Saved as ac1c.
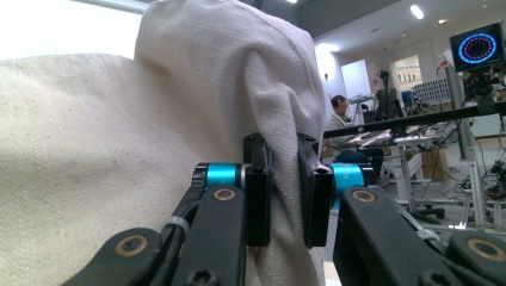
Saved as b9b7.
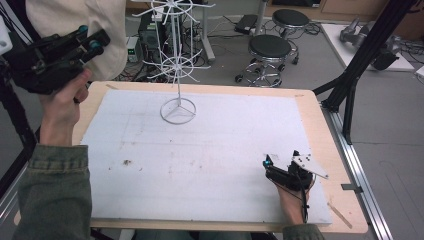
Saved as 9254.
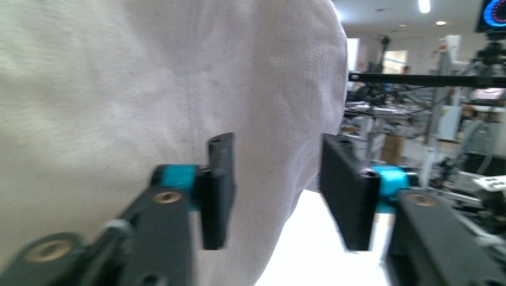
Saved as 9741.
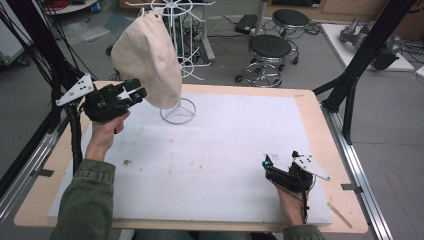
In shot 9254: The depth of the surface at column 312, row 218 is 60 cm.
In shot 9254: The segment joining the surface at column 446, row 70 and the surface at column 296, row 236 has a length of 215 cm.
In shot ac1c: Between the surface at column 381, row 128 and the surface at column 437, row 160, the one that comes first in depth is the surface at column 381, row 128.
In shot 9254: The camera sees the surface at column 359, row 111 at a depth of 230 cm.
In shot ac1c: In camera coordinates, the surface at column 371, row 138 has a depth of 260 cm.
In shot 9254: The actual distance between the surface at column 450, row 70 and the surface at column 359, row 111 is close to 71 cm.
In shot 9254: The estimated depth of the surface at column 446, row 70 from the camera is 198 cm.
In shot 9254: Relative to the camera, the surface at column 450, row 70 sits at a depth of 197 cm.
